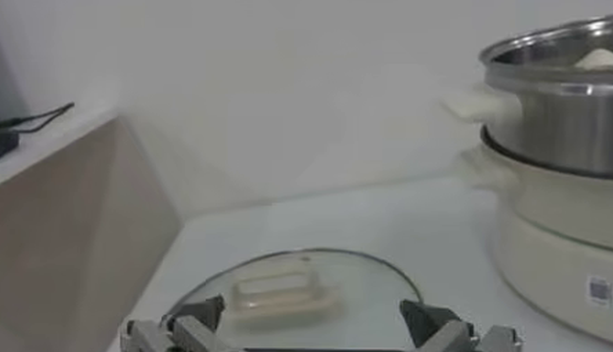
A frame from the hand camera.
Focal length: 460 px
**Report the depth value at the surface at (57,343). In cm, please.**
88.1 cm

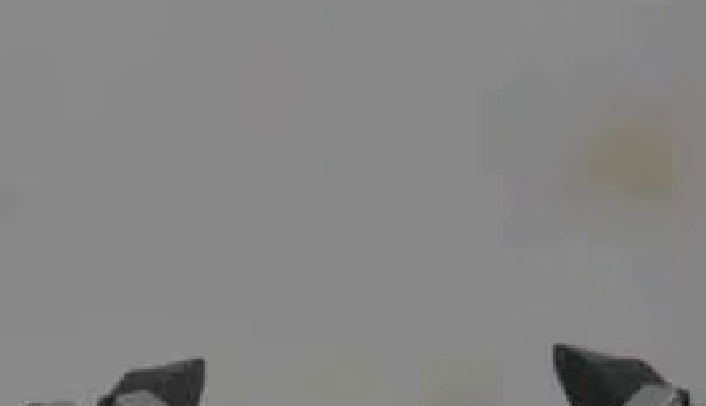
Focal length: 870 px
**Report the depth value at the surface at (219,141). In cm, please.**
62.6 cm

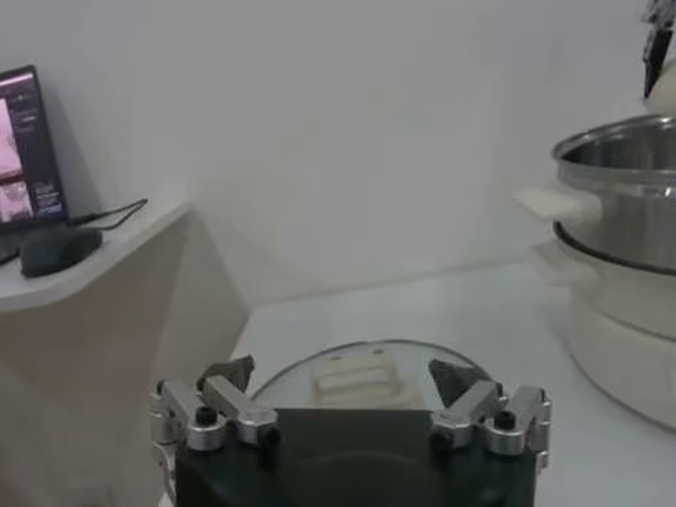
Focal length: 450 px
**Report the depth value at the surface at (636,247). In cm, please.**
33.4 cm

